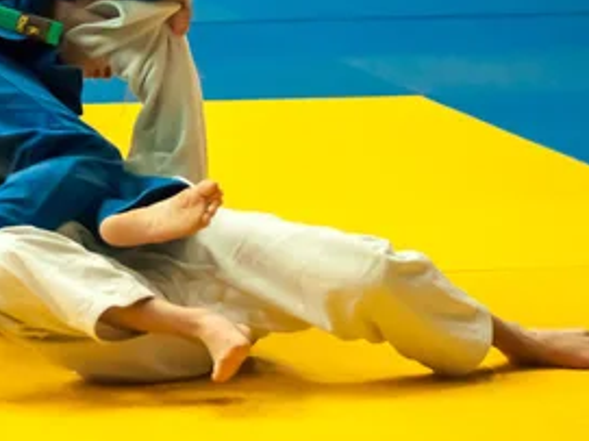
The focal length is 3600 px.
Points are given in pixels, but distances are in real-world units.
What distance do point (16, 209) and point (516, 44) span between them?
7.27 metres

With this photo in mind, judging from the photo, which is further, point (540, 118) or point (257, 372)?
point (540, 118)

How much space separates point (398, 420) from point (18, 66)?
45.4 inches

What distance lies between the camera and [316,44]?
45.7 ft

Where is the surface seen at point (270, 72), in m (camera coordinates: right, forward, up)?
(-0.09, 13.13, 0.54)

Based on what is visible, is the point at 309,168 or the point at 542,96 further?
the point at 542,96

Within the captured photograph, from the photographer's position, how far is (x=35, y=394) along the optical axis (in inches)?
288

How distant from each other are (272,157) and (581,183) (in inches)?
39.4

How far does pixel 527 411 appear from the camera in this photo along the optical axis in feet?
23.5

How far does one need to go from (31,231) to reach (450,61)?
6602mm

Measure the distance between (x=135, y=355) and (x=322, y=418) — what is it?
0.48 meters

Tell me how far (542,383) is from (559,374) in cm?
10

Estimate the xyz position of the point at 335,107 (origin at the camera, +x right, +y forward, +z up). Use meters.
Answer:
(0.14, 12.07, 0.38)

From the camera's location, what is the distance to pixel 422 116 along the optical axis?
11883 mm

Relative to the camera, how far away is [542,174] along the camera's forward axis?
10610mm

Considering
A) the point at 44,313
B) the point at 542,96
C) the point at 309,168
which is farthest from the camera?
the point at 542,96

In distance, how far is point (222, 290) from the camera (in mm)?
7373

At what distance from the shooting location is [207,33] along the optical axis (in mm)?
14196

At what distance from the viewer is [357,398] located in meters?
7.28

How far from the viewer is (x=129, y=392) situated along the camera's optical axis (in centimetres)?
735

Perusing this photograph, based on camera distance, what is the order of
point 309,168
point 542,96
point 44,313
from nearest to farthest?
point 44,313, point 309,168, point 542,96

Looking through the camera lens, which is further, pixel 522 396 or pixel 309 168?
pixel 309 168

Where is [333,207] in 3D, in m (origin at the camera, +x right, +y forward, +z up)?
(0.11, 9.82, 0.04)
